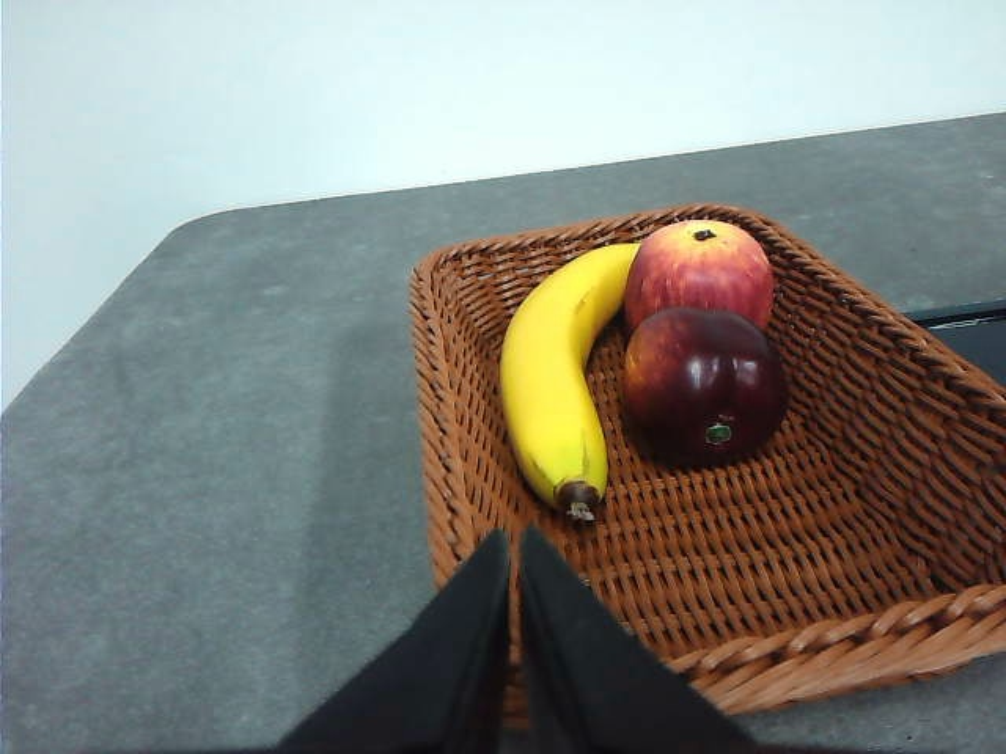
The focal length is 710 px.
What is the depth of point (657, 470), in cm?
30.2
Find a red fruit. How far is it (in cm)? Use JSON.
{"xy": [700, 272], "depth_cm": 31.5}
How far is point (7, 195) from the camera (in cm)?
65.8
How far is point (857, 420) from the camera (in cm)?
28.8
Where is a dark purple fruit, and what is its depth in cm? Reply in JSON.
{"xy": [706, 382], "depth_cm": 27.0}
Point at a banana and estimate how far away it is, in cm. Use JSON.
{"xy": [550, 379], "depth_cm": 29.1}
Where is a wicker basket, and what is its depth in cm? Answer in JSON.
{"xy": [473, 473], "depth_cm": 24.2}
